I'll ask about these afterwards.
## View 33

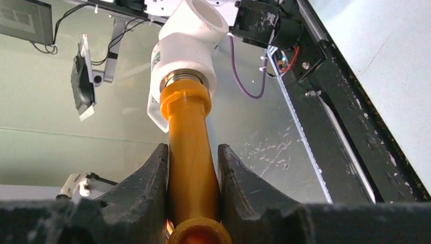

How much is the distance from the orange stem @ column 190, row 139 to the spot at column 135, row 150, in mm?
roughly 1776 millimeters
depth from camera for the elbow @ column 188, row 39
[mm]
roughly 173 millimeters
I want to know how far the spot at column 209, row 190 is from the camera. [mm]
roughly 111 millimeters
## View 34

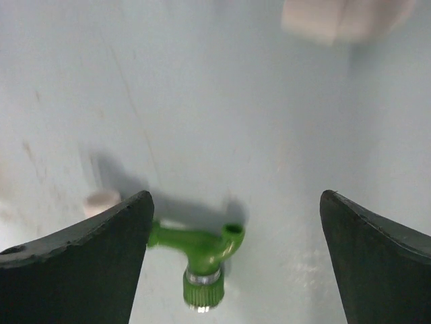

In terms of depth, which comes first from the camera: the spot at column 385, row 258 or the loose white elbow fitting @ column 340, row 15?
the spot at column 385, row 258
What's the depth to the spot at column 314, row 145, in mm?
roughly 188 millimeters
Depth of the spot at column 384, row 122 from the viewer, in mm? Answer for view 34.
roughly 164 millimeters
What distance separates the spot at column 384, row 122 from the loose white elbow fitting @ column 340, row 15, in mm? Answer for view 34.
roughly 66 millimeters
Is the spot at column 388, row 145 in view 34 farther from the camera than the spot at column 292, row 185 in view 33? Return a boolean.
false
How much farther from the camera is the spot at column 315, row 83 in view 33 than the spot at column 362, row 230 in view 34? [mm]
456 millimeters
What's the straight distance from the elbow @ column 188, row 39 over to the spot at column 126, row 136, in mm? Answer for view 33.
roughly 1636 millimeters
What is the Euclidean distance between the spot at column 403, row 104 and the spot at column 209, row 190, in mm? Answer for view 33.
roughly 405 millimeters
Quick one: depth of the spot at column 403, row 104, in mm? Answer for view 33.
roughly 415 millimeters
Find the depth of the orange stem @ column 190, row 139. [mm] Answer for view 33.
roughly 127 millimeters
